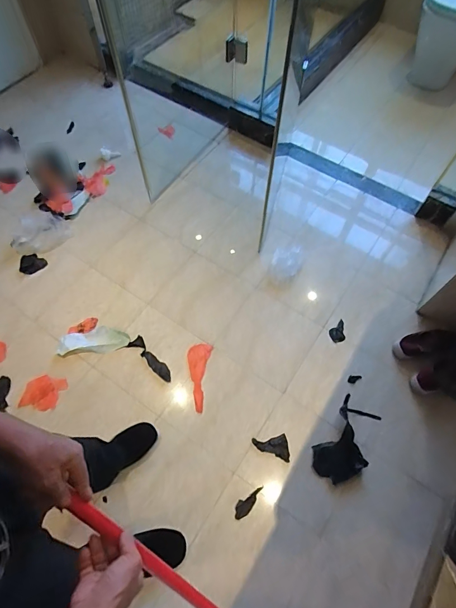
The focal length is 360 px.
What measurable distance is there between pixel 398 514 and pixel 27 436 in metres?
0.983

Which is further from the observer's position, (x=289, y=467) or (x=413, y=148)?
(x=413, y=148)

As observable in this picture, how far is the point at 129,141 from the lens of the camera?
1.539 meters

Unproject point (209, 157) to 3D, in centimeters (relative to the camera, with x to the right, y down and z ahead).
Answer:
(-8.0, -64.6, 158.2)

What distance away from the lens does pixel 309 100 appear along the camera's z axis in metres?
1.588

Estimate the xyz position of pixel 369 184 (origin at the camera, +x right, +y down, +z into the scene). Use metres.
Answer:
(0.576, -0.485, 1.461)

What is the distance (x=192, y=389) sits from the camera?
1197 mm

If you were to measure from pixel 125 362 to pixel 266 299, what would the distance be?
54.6 cm

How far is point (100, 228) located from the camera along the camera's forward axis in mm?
1451

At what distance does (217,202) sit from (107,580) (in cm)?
123.5

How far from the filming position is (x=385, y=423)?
1115 mm

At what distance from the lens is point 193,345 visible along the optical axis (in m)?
1.260

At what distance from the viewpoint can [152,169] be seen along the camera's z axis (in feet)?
5.058

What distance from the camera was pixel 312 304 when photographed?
130.2 cm

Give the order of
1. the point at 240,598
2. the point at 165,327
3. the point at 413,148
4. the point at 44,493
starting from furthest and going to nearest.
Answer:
the point at 413,148 → the point at 165,327 → the point at 240,598 → the point at 44,493

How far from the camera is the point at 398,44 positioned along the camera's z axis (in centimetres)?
158.0

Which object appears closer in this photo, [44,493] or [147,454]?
[44,493]

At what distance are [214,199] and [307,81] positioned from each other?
675mm

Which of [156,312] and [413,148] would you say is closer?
[156,312]

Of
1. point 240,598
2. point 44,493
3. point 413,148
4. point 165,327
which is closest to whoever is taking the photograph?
point 44,493

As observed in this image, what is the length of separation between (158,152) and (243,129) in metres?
0.450

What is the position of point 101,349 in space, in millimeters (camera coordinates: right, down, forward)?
(-435, 157, 1240)

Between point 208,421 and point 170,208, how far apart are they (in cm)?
85.0
